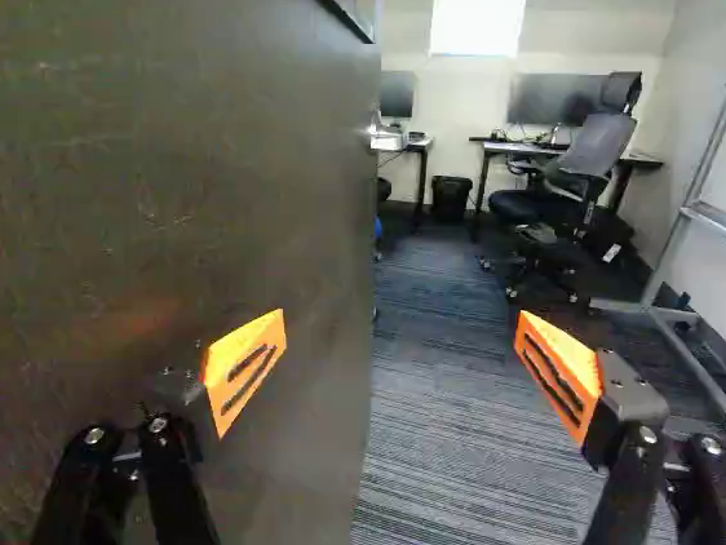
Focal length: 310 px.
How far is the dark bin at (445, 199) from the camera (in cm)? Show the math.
Real span ≈ 31.0 cm
Edges: (433, 199), (466, 199)
Span in the image = 466 - 433 = 33 px
Distance = focal length * real span / span in the image = 310 * 31.0 / 33 = 291.2 cm
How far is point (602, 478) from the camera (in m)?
0.96
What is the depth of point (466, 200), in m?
2.91
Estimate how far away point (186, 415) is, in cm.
10.8
